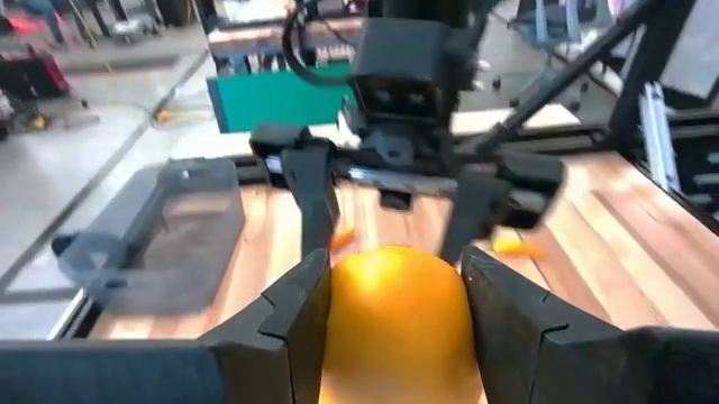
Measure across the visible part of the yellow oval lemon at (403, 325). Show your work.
Real span ≈ 3.5 cm
Opposite edges: (328, 325), (471, 325)
Apparent span = 471 − 328 = 143 px
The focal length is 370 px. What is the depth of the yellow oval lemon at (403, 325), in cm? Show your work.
Distance = focal length × real span ÷ apparent span = 370 × 3.5 ÷ 143 = 9.1 cm
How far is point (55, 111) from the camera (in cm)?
323.7
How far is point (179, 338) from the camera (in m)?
0.389
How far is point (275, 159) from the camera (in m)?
0.230
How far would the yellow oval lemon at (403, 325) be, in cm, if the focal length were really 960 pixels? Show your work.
Distance = focal length × real span ÷ apparent span = 960 × 3.5 ÷ 143 = 23.5 cm
